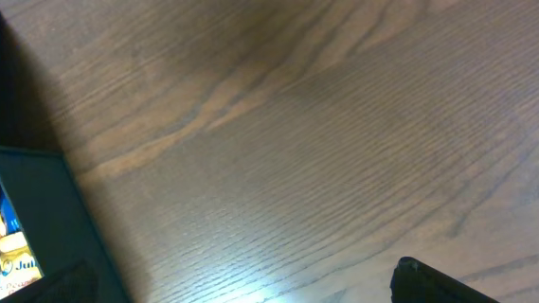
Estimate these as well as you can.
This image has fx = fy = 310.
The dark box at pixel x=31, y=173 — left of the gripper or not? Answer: yep
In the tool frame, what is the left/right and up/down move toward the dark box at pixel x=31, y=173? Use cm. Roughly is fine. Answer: left: 17 cm / down: 4 cm
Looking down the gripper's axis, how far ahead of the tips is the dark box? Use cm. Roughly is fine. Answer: about 15 cm
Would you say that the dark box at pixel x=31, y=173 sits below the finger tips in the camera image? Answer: nope
